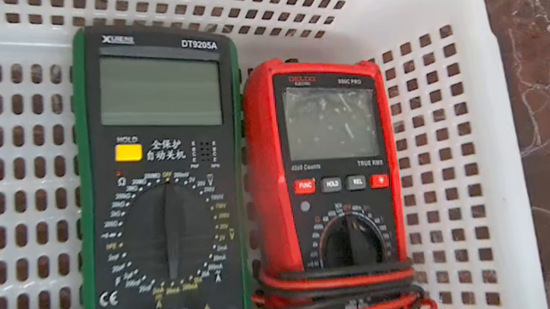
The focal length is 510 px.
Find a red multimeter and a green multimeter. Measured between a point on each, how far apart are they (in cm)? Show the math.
Red multimeter: pixel (346, 301), depth ≈ 25.2 cm
Green multimeter: pixel (159, 102), depth ≈ 26.8 cm
Gap across the image ≈ 13.3 cm
Depth gap = 26.8 - 25.2 = 1.6 cm
Distance = sqrt(gap across the image^2 + depth gap^2) = sqrt(13.3^2 + 1.6^2) = 13.4 cm
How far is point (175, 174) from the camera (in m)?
0.261
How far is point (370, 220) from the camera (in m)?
0.275
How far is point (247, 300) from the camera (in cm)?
26.2
